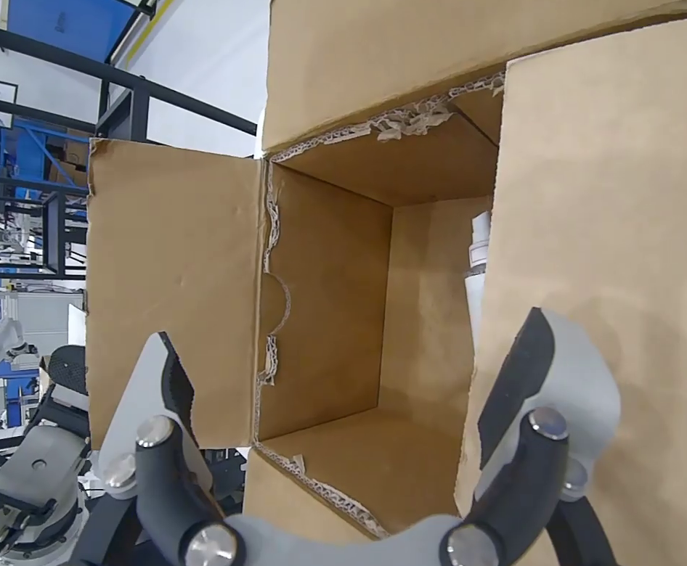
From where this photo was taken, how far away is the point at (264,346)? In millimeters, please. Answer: Approx. 303 mm
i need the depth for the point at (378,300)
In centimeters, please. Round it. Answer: Approx. 37 cm
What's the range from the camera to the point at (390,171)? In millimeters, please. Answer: Approx. 271 mm
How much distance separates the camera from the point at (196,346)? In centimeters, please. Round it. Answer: Approx. 28 cm
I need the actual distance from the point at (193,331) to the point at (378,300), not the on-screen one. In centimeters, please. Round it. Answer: Approx. 18 cm
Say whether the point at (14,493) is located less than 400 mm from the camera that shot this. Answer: Yep
